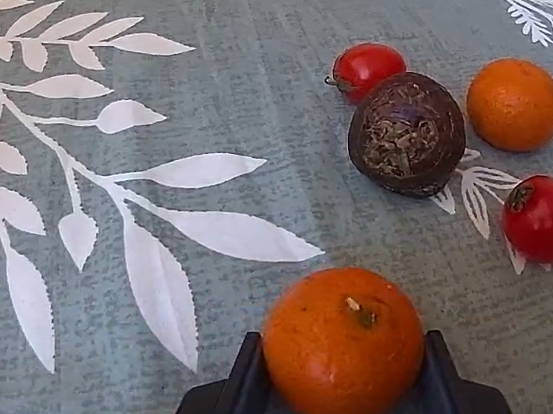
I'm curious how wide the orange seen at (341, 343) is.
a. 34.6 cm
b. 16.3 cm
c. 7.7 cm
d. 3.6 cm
d
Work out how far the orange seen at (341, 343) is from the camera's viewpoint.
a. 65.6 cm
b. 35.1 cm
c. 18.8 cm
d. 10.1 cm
d
